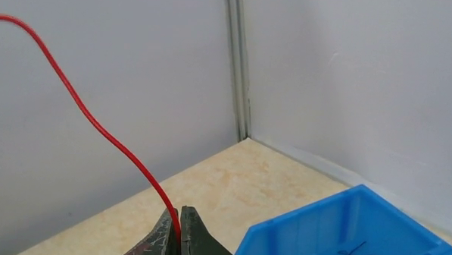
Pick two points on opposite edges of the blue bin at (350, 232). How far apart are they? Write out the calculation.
True span ≈ 22.7 cm
Edges: (255, 225), (430, 231)
Apparent span = √((430 − 255)² + (231 − 225)²) = 175 px
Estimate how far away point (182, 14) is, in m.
0.717
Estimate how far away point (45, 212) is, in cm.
72.2
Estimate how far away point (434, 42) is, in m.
0.483
